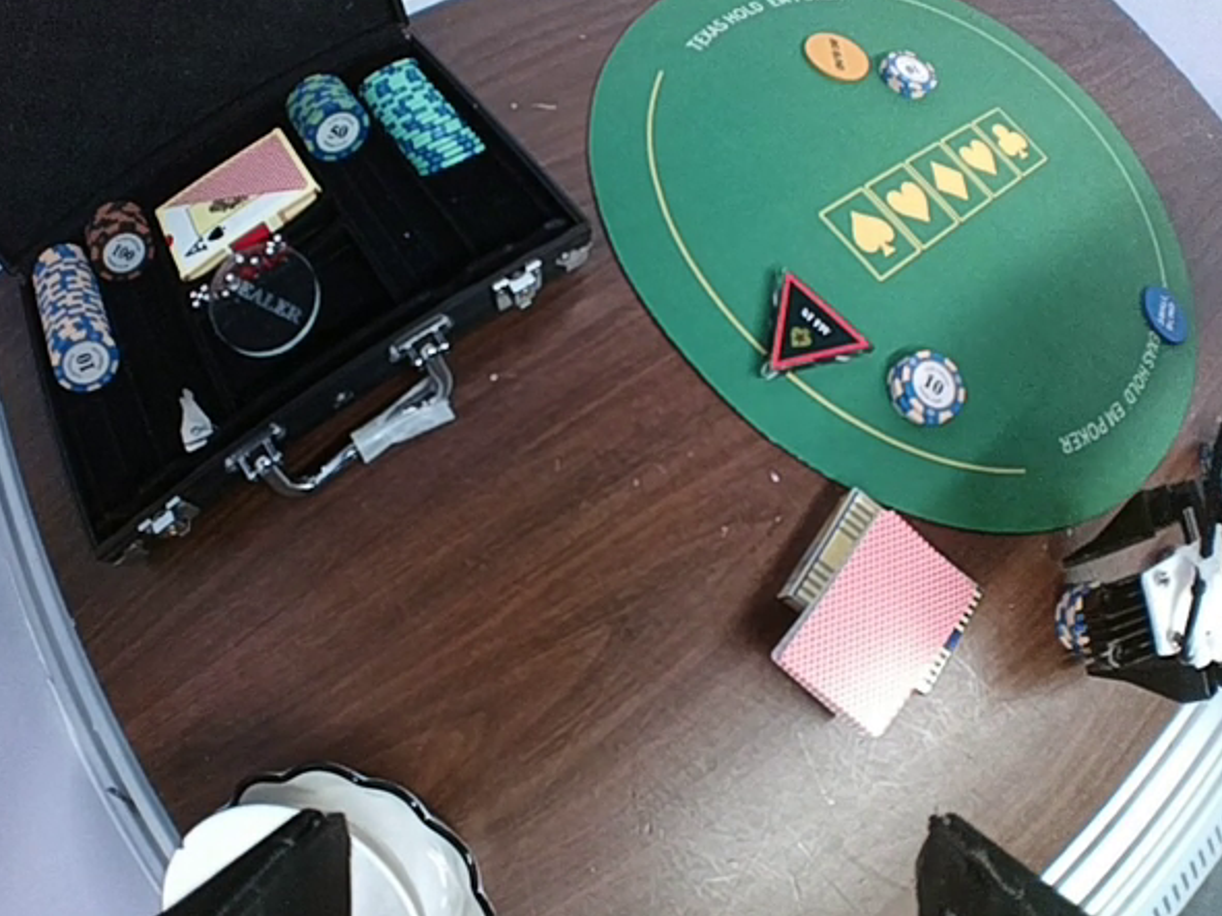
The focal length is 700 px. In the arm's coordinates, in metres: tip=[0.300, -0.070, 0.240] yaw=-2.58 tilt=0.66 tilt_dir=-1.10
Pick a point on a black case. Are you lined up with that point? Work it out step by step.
Black case: at (87, 94)
Where the gripper would land if it went straight down: (592, 729)
Gap right in the picture ≈ -0.295 m
Gap up in the picture ≈ 0.316 m
Picture right, in the arm's axes = (cos(yaw), sin(yaw)) = (cos(-2.58), sin(-2.58)) = (-0.846, -0.533)
Picture up, in the arm's axes = (-sin(yaw), cos(yaw)) = (0.533, -0.846)
Move = gap right × picture right + gap up × picture up = -0.295 × (-0.846, -0.533) + 0.316 × (0.533, -0.846) = (0.418, -0.110) m
Goal = tip + move = (0.300, -0.070) + (0.418, -0.110) = (0.718, -0.180) m
Length of the move = √(0.418² + (-0.110)²) = 0.432 m
Lined up (within 0.02 m)? 0.432 ≥ 0.02, so no
